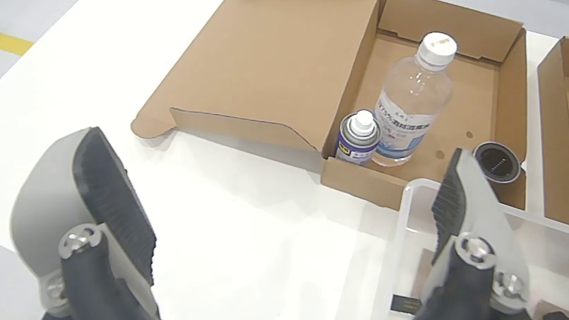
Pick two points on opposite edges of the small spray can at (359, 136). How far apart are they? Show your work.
Actual size ≈ 4.1 cm
Edge pixels: (339, 132), (378, 140)
Size in pixels = sqrt((378 - 339)^2 + (140 - 132)^2) = 40 px
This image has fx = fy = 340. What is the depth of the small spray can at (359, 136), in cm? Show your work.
Depth = focal length * actual size / size in pixels = 340 * 4.1 / 40 = 34.8 cm
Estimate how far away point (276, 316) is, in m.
0.34
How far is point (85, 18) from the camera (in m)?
0.59
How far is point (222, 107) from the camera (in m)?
0.44
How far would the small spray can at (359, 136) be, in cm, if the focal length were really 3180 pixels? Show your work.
Depth = focal length * actual size / size in pixels = 3180 * 4.1 / 40 = 325.9 cm
